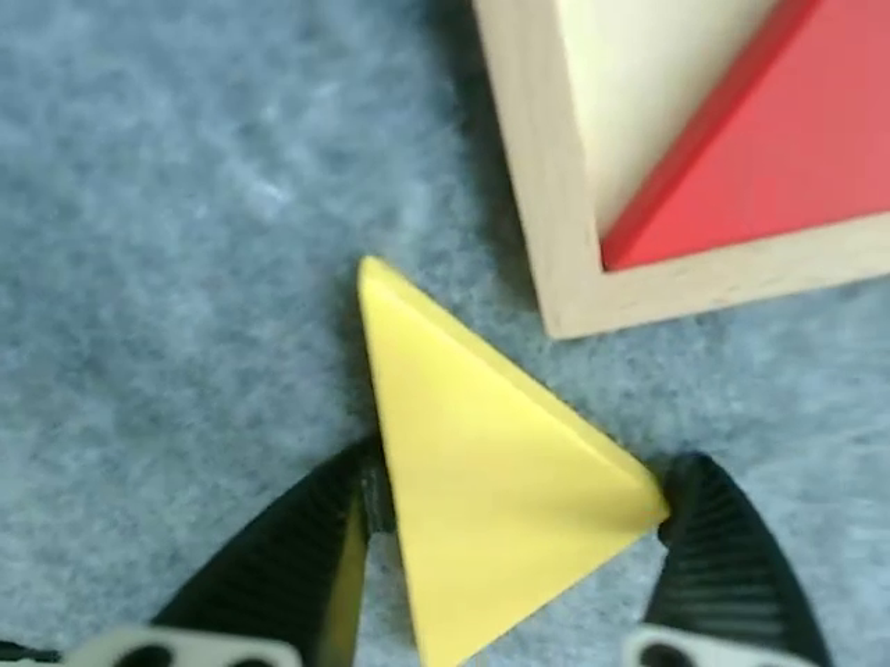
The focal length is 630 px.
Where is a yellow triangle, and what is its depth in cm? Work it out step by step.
Position in the image: (518, 499)
Endpoints: (388, 466), (598, 431)
Size in the image = sqrt((598 - 388)^2 + (466 - 431)^2) = 213 px
Physical size: about 3.9 cm
Distance from the camera = focal length * physical size / size in the image = 630 * 3.9 / 213 = 11.5 cm
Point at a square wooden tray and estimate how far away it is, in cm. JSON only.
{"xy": [601, 79], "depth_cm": 8.8}
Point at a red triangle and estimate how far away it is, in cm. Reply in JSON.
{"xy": [783, 153], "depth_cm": 8.5}
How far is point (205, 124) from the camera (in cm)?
9.5
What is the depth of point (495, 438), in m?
0.111
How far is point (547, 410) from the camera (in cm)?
11.1
